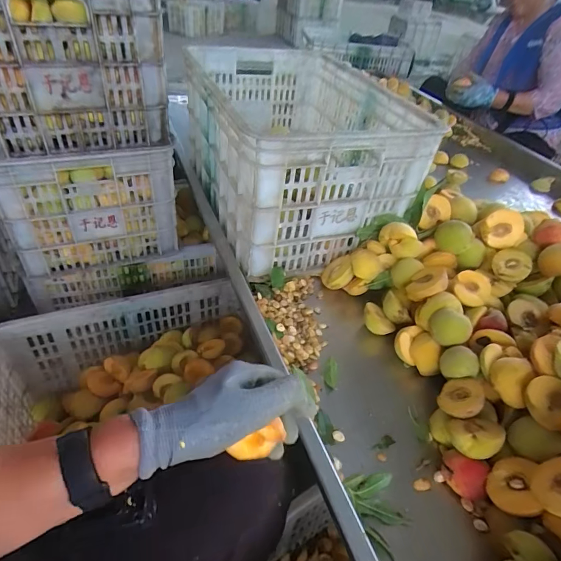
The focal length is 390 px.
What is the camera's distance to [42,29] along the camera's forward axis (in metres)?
0.591

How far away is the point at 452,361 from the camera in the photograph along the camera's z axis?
1.793 ft

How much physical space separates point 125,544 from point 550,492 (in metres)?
0.416

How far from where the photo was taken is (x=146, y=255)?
0.910 meters

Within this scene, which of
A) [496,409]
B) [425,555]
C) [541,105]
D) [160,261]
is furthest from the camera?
[541,105]

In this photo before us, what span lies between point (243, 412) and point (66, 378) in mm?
696

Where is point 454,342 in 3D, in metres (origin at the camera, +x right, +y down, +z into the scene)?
(0.248, 0.089, 0.562)

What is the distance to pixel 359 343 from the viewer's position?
647mm

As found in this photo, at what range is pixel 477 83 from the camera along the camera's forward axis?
128.0 cm

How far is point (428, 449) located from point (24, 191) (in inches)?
30.93

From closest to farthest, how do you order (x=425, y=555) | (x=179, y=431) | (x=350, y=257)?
(x=179, y=431) < (x=425, y=555) < (x=350, y=257)

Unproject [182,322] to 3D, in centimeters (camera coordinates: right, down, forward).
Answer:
(-22.5, 9.7, 90.6)

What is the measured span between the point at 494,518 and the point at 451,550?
0.061 meters

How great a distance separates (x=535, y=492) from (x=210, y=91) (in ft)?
2.410

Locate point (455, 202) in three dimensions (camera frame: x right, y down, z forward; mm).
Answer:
(341, -151, 768)

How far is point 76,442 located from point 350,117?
833mm

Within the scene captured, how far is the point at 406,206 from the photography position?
716mm

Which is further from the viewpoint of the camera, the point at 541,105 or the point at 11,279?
the point at 541,105

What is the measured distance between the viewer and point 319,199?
25.21 inches

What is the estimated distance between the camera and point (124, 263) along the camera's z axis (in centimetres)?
89.4

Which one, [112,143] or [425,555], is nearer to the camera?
[425,555]

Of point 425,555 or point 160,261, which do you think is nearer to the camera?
point 425,555

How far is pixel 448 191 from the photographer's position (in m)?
0.946
